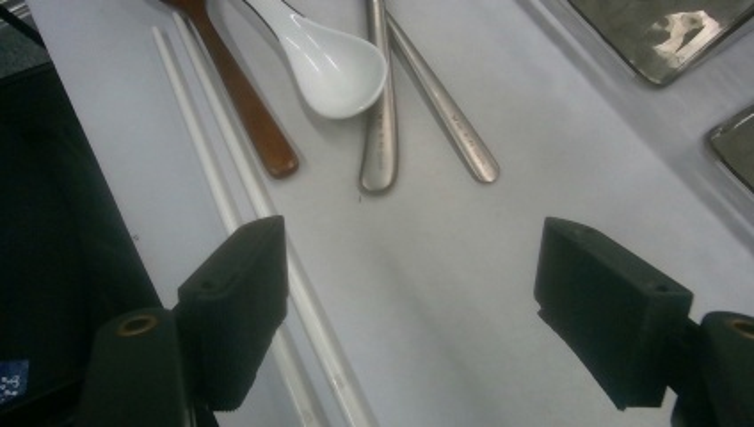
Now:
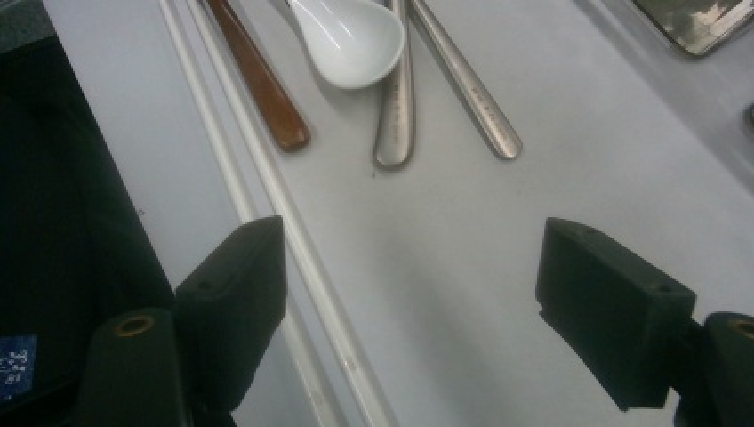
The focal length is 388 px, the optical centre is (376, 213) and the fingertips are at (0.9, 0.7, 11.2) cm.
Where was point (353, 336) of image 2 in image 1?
[341, 355]
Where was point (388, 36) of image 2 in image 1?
[372, 69]
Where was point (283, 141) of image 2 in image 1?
[273, 168]
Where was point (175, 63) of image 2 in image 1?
[169, 93]
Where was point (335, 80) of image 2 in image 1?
[322, 111]
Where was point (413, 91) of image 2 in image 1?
[396, 119]
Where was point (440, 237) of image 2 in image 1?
[424, 257]
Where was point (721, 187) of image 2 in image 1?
[685, 207]
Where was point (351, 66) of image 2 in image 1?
[337, 97]
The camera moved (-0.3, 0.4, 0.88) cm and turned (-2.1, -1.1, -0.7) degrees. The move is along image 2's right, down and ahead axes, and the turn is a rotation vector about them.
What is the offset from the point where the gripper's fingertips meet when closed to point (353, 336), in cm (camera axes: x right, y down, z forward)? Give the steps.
Match in image 1: (341, 355)
Lens distortion: small
Without the rotation = (341, 355) rotated by (2.1, 1.1, 0.7) degrees = (347, 338)
Shift in x = 347 - 353 = -6 px, too small to triangulate
Depth by eye ≈ 16.2 cm
Right of the camera = (x - centre x) × depth / focal length = (353 - 376) × 16.2 / 388 = -1.0 cm
Down from the camera = (y - centre y) × depth / focal length = (336 - 213) × 16.2 / 388 = 5.1 cm
From the fingertips = (right, down, depth) - fingertips = (-1.0, 5.1, 16.2) - (0.9, 0.7, 11.2) = (-1.9, 4.4, 5.0) cm
Between the fingers? no
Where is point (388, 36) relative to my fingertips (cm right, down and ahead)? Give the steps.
Match in image 1: (372, 69)
Lens distortion: small
Without the rotation = (372, 69) rotated by (2.1, 1.1, 0.7) degrees = (381, 53)
Shift in y = 53 - 36 = 17 px
Pixels from centre = 53 - 213 = -160 px
Depth = (focal length × move down - pixels from centre × move ahead) / shift = (388 × 0.4 - (-160) × 0.88) / 17 = (155.2 - (-140.8)) / 17 = 296 / 17 = 17.4 cm
Right of the camera = (x - centre x) × depth / focal length = (388 - 376) × 17.4 / 388 = 0.5 cm
Down from the camera = (y - centre y) × depth / focal length = (36 - 213) × 17.4 / 388 = -7.9 cm
From the fingertips = (right, down, depth) - fingertips = (0.5, -7.9, 17.4) - (0.9, 0.7, 11.2) = (-0.4, -8.6, 6.2) cm
Between the fingers? no
